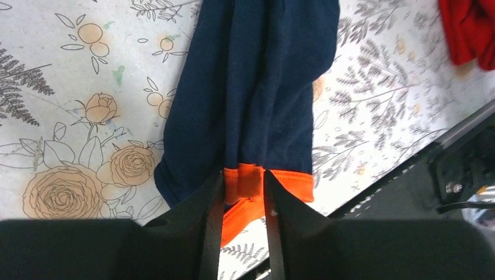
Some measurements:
the red cloth at (468, 14) lateral position vs fingertips:
Right 22.7 cm
forward distance from fingertips along the gripper's pointing direction to the red cloth at (468, 14):
18.4 cm
the orange waistband at (244, 177) camera range:
15.1 cm
